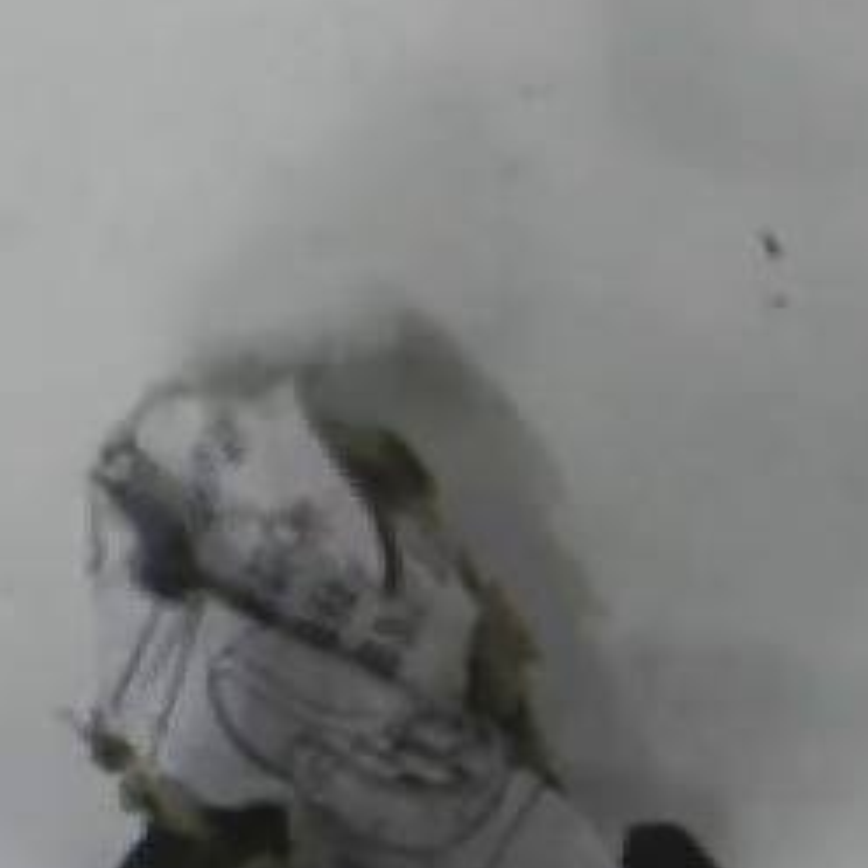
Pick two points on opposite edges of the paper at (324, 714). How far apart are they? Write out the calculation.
Actual size: about 1.9 cm
Edges: (230, 807), (463, 579)
Size in the image = sqrt((463 - 230)^2 + (807 - 579)^2) = 326 px
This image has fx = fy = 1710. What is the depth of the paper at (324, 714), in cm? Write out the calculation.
Depth = focal length * actual size / size in the image = 1710 * 1.9 / 326 = 10.0 cm
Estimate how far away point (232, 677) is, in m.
0.099
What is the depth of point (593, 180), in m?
0.106
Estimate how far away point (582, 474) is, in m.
0.114
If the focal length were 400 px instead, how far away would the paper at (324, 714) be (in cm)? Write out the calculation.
Depth = focal length * actual size / size in the image = 400 * 1.9 / 326 = 2.3 cm
